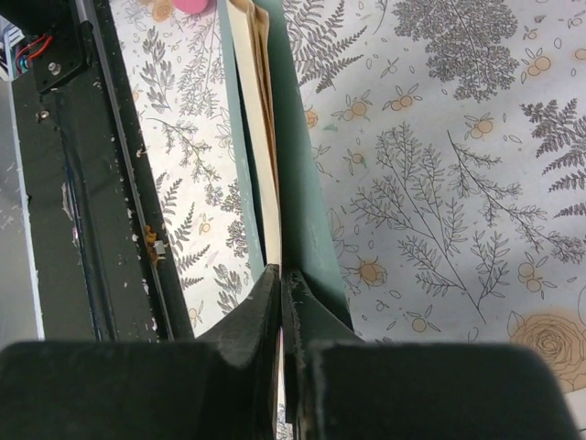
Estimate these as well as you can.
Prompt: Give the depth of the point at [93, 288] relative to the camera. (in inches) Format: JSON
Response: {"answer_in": 14.3}

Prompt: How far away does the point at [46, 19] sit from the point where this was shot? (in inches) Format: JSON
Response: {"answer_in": 17.8}

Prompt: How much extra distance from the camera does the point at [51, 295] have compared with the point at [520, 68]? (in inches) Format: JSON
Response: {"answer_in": 3.3}

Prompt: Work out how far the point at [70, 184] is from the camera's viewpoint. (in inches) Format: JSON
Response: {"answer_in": 15.9}

